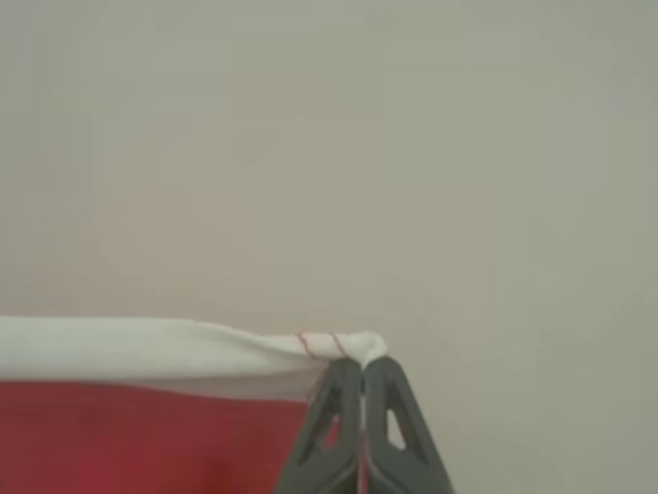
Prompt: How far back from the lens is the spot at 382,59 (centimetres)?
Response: 36.1 centimeters, roughly.

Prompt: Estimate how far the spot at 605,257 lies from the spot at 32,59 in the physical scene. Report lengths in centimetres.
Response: roughly 35.7 centimeters

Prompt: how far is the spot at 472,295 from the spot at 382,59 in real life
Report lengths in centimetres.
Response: Straight line: 14.6 centimeters.

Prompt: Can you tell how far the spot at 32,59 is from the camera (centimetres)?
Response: Its depth is about 38.1 centimeters.

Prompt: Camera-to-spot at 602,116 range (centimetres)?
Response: It's 34.0 centimeters away.

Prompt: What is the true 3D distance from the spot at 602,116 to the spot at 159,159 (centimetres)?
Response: ~25.9 centimeters

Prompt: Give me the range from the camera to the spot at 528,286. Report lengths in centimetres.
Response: 33.7 centimeters.

